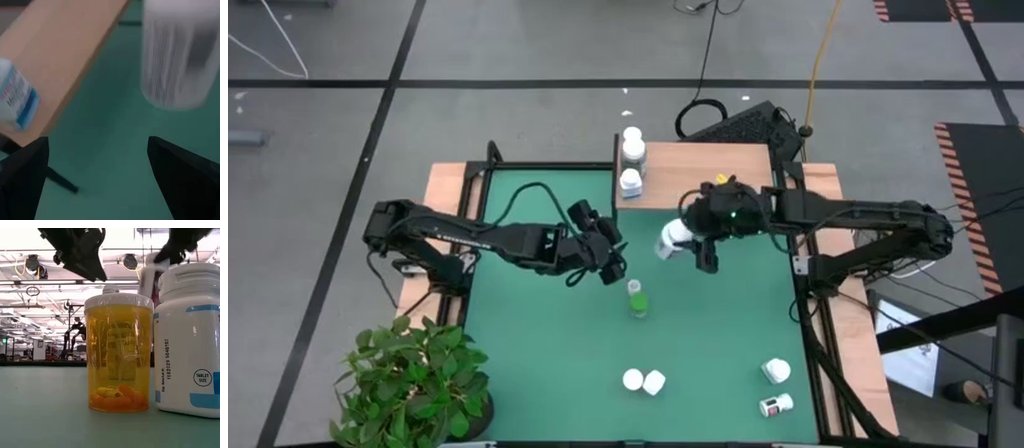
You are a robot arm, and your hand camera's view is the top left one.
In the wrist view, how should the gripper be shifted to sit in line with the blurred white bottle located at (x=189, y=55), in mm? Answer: right by 65 mm, then up by 46 mm
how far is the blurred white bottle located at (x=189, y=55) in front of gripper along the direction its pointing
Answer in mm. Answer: 46 mm
